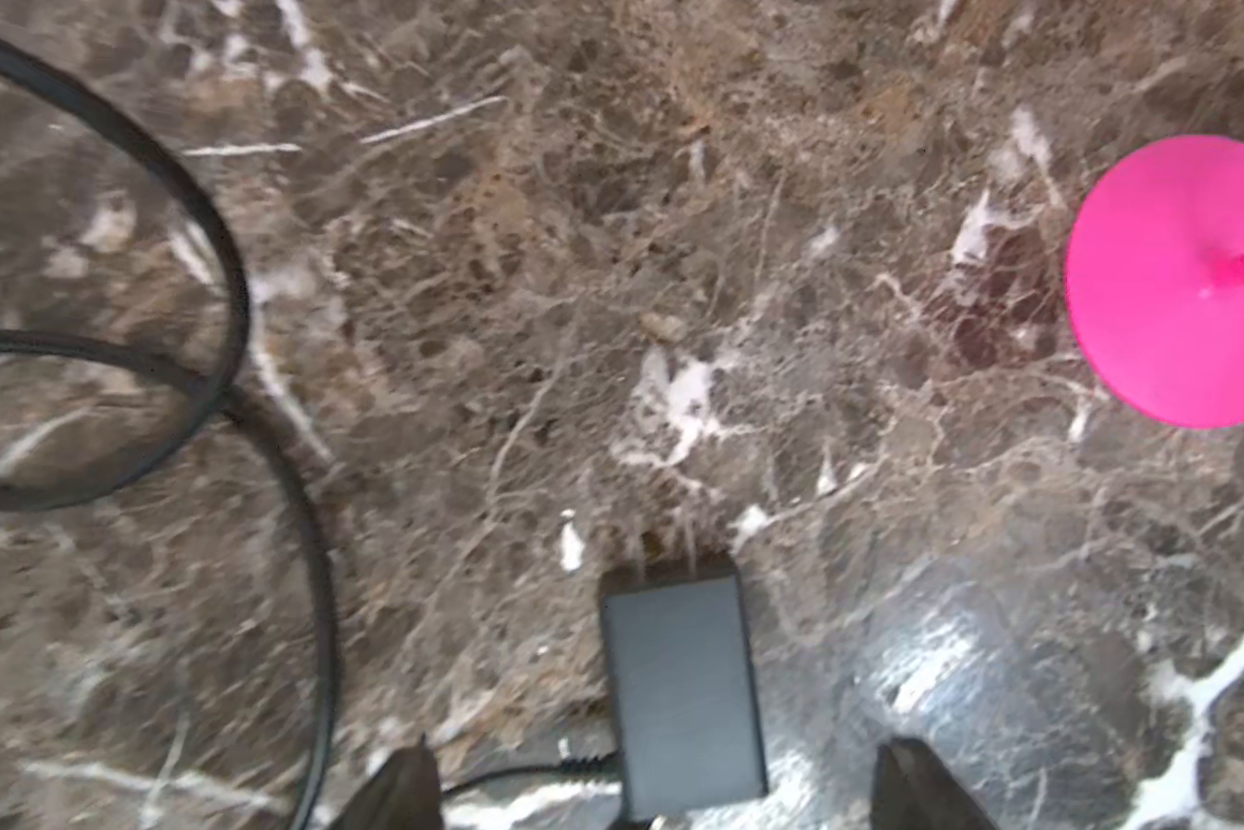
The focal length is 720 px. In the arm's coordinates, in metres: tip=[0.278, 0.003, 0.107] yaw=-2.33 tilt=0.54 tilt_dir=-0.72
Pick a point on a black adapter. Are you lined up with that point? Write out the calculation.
Black adapter: at (684, 690)
Where the gripper would land: (662, 618)
Error right in the picture ≈ 0.005 m
Error up in the picture ≈ -0.015 m
Picture right, in the arm's axes = (cos(yaw), sin(yaw)) = (cos(-2.33), sin(-2.33)) = (-0.688, -0.725)
Picture up, in the arm's axes = (-sin(yaw), cos(yaw)) = (0.725, -0.688)
Move = error right × picture right + error up × picture up = 0.005 × (-0.688, -0.725) + (-0.015) × (0.725, -0.688) = (-0.014, 0.007) m
Goal = tip + move = (0.278, 0.003) + (-0.014, 0.007) = (0.264, 0.010) m
Length of the move = √((-0.014)² + 0.007²) = 0.016 m
Lined up (within 0.02 m)? 0.016 < 0.02, so yes
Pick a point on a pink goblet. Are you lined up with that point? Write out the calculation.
Pink goblet: at (1204, 277)
Where the gripper would land: (662, 618)
Error right in the picture ≈ 0.146 m
Error up in the picture ≈ 0.078 m
Picture right, in the arm's axes = (cos(yaw), sin(yaw)) = (cos(-2.33), sin(-2.33)) = (-0.688, -0.725)
Picture up, in the arm's axes = (-sin(yaw), cos(yaw)) = (0.725, -0.688)
Move = error right × picture right + error up × picture up = 0.146 × (-0.688, -0.725) + 0.078 × (0.725, -0.688) = (-0.044, -0.160) m
Goal = tip + move = (0.278, 0.003) + (-0.044, -0.160) = (0.234, -0.157) m
Length of the move = √((-0.044)² + (-0.160)²) = 0.166 m
Lined up (within 0.02 m)? 0.166 ≥ 0.02, so no
